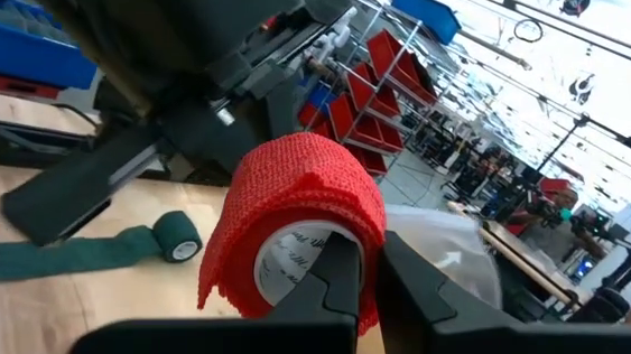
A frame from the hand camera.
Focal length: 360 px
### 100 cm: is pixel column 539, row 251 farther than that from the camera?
yes

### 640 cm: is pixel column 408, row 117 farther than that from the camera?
no

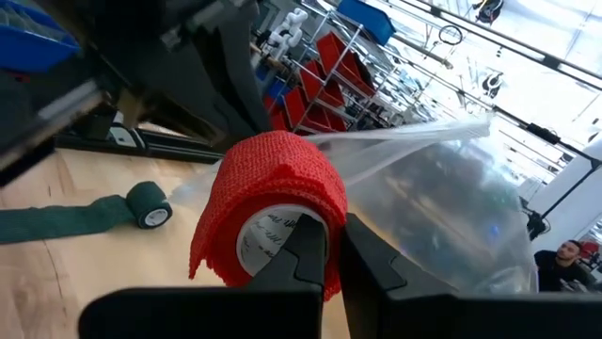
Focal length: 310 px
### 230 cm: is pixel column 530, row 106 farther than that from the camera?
yes

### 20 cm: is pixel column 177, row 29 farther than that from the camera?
no

